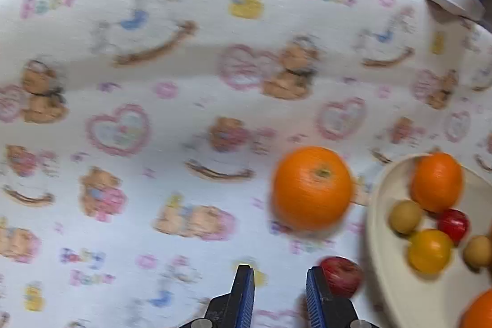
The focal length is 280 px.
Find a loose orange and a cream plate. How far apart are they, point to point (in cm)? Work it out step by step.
Loose orange: at (312, 187), depth: about 14.5 cm
Cream plate: at (377, 262), depth: about 13.1 cm
Difference in the image plane: about 5.0 cm
Depth difference = 14.5 - 13.1 = 1.4 cm
Straight-line distance = sqrt(difference in the image plane^2 + depth difference^2) = sqrt(5.0^2 + 1.4^2) = 5.2 cm
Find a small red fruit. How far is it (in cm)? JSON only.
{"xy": [344, 276], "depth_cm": 13.0}
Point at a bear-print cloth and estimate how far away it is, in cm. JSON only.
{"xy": [122, 128], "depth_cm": 12.3}
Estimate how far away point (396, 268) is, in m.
0.158
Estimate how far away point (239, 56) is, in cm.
11.8
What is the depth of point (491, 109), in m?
0.200
